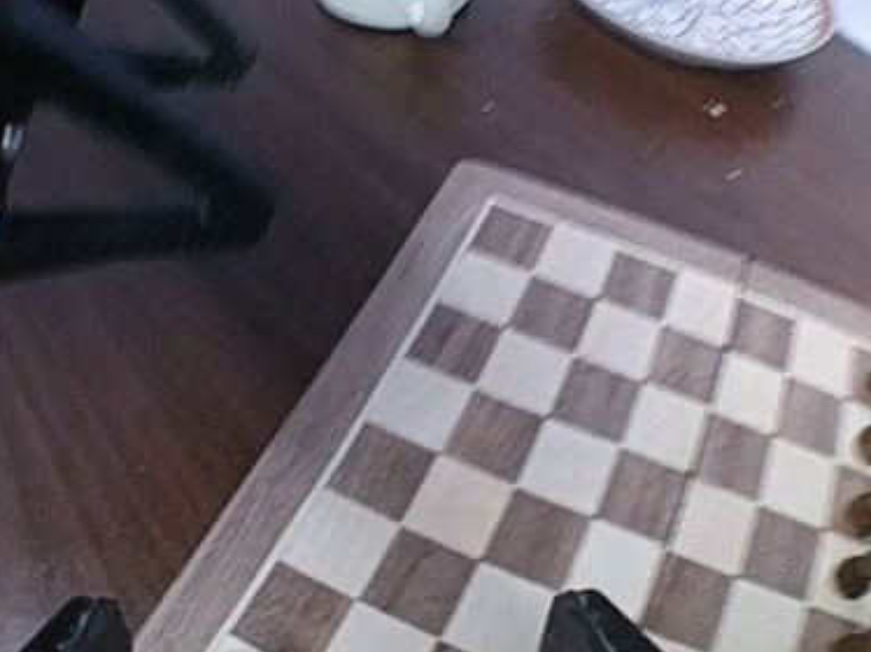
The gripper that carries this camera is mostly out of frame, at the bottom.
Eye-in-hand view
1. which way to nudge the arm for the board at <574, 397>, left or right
Right, judging by the image.
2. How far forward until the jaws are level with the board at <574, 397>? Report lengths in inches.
6.6 in in the pointing direction.
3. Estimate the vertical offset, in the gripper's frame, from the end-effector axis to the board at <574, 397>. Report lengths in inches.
Move the gripper 3.4 in down.
